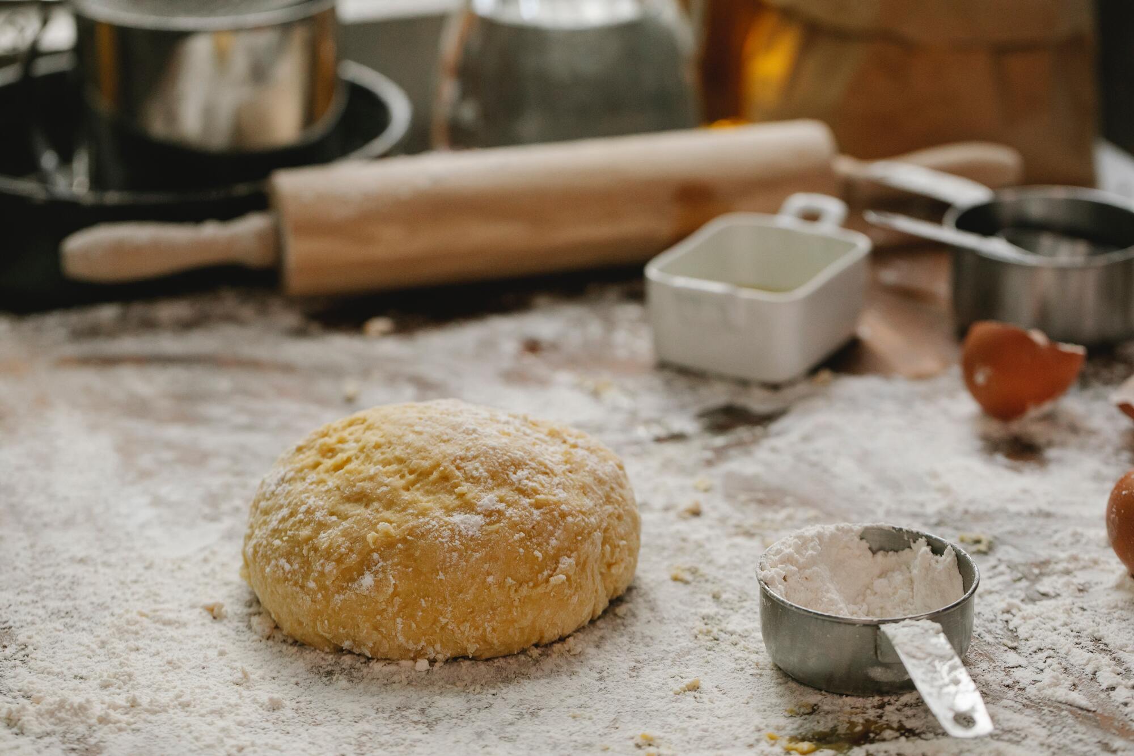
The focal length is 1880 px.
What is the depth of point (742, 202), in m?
0.83
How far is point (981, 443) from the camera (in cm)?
67.6
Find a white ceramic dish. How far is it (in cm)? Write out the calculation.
Location: (761, 292)
Endpoints: (654, 330), (870, 249)
Span in pixels = √((870 − 654)² + (330 − 249)²) = 231 px
Real span ≈ 9.1 cm
Depth = focal length × real span ÷ span in pixels = 1880 × 9.1 ÷ 231 = 74.1 cm
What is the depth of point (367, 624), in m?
0.56
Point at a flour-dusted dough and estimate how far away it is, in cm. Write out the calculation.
Location: (441, 532)
Endpoints: (244, 543), (638, 522)
Span in pixels = √((638 − 244)² + (543 − 522)²) = 395 px
Real span ≈ 12.0 cm
Depth = focal length × real span ÷ span in pixels = 1880 × 12.0 ÷ 395 = 57.1 cm
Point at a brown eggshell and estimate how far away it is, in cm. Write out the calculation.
Location: (1016, 368)
Endpoints: (960, 363), (1077, 374)
Span in pixels = √((1077 − 960)² + (374 − 363)²) = 118 px
Real span ≈ 4.2 cm
Depth = focal length × real span ÷ span in pixels = 1880 × 4.2 ÷ 118 = 66.9 cm
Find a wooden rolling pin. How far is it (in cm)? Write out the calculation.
Location: (496, 209)
Endpoints: (68, 264), (1014, 155)
Span in pixels = √((1014 − 68)² + (264 − 155)²) = 952 px
Real span ≈ 40.9 cm
Depth = focal length × real span ÷ span in pixels = 1880 × 40.9 ÷ 952 = 80.8 cm
